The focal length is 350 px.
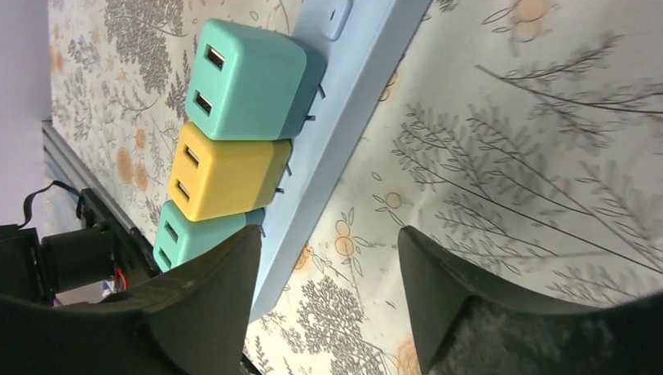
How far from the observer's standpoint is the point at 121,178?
385mm

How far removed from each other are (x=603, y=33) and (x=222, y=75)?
12.7 centimetres

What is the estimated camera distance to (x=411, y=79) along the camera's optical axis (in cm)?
15.7

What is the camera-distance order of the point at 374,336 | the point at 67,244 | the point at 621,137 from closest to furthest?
1. the point at 621,137
2. the point at 374,336
3. the point at 67,244

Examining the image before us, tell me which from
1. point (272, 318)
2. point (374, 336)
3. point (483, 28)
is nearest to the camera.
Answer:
point (483, 28)

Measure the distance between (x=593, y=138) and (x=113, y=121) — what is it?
41.6 cm

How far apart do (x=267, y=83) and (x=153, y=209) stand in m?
0.265

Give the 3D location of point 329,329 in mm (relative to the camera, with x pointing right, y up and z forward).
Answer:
(-1, -86, 211)

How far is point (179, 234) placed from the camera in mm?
160

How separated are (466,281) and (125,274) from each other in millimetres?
407

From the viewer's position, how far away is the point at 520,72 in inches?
5.10

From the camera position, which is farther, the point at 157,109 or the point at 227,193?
the point at 157,109

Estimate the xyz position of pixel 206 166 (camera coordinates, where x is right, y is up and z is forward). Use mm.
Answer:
(-49, 8, 139)

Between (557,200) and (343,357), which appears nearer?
(557,200)

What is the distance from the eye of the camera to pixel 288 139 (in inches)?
6.64

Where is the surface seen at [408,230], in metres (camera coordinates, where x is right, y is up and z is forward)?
(0.030, -0.017, 0.136)

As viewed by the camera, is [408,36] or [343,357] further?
[343,357]

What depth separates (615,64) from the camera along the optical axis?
11.2cm

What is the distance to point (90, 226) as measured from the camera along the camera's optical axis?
0.438 m

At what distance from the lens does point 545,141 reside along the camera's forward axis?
0.418ft

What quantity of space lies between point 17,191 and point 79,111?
0.884 ft

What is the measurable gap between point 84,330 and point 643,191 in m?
0.149

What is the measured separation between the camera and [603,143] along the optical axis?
117 millimetres
